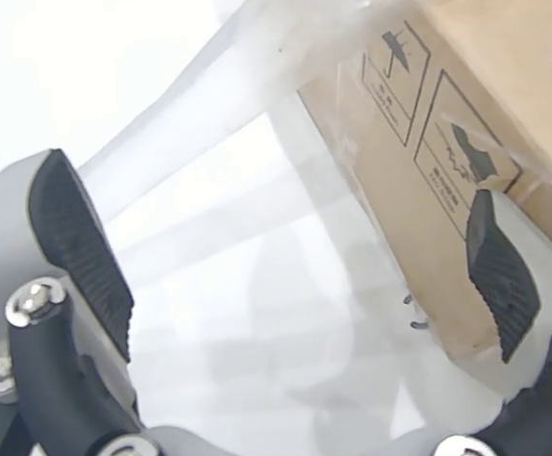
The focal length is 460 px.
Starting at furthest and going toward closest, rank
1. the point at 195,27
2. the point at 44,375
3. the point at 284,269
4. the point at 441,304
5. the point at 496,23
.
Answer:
1. the point at 195,27
2. the point at 284,269
3. the point at 441,304
4. the point at 496,23
5. the point at 44,375

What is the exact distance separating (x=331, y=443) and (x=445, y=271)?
100 millimetres

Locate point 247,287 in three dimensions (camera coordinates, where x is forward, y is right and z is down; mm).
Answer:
(253, -14, 31)

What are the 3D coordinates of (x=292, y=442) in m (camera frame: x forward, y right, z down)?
(0.225, 0.008, 0.099)

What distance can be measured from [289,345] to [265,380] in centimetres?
2.0

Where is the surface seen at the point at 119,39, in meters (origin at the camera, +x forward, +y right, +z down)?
(0.325, -0.115, -0.138)

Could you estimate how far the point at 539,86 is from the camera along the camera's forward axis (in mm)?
103

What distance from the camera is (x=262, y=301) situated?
0.819 feet

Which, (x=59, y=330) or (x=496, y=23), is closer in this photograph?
(x=59, y=330)

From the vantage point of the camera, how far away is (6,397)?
0.082 m

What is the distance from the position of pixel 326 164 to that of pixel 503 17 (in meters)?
0.166

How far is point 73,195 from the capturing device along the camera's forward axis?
104mm

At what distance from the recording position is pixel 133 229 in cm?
27.2

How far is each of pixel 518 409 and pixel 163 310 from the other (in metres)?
0.205

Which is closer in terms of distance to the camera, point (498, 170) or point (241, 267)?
point (498, 170)

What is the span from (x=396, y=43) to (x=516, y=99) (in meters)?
0.050

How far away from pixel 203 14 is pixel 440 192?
0.249m

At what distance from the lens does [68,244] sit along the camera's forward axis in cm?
9.6

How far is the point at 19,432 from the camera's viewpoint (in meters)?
0.084

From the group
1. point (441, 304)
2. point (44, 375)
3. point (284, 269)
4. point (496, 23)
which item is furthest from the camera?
point (284, 269)

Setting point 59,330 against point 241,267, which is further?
point 241,267

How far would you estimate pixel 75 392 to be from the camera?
7.4 centimetres

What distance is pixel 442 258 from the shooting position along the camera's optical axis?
181mm
